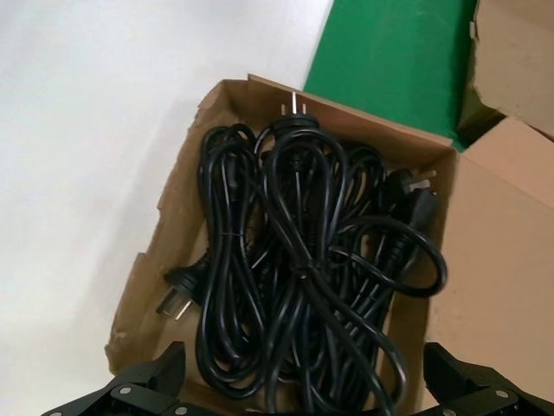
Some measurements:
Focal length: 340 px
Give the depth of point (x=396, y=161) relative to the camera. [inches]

Approx. 12.5 inches.

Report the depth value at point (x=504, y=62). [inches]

Approx. 14.9 inches.

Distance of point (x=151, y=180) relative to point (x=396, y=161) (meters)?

Approx. 0.223 meters.

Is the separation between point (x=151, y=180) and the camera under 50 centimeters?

Yep.

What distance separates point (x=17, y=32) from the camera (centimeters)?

Approx. 30.8 centimeters.

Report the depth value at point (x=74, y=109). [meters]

Approx. 0.299 meters.

